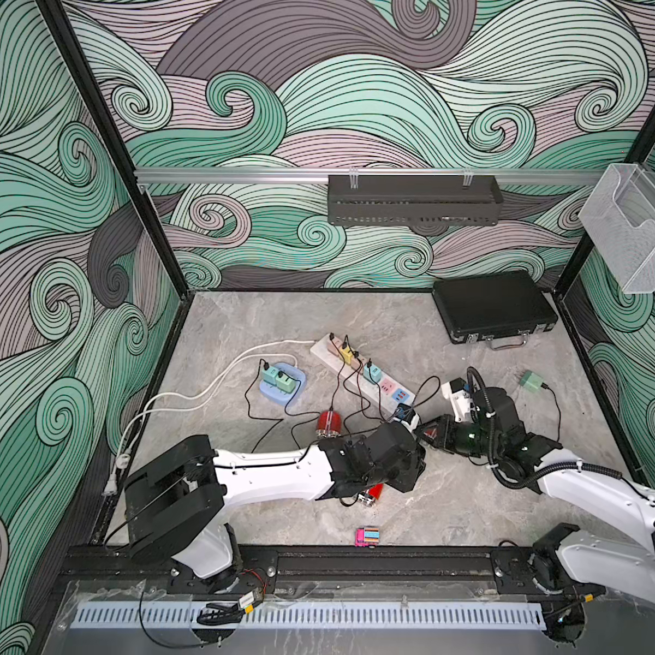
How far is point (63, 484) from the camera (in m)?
0.768
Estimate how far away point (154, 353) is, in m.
1.113
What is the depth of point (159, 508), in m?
0.446
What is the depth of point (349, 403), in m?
0.995
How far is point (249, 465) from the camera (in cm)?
49.2
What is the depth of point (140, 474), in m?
0.466
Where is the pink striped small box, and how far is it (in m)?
(364, 536), 0.765 m
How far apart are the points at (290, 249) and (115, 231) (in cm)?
44.3
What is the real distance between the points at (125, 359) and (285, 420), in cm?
42.3
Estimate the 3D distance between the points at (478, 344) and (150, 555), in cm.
89.9
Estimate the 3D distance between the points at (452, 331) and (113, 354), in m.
0.848
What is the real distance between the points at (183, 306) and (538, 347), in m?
1.075
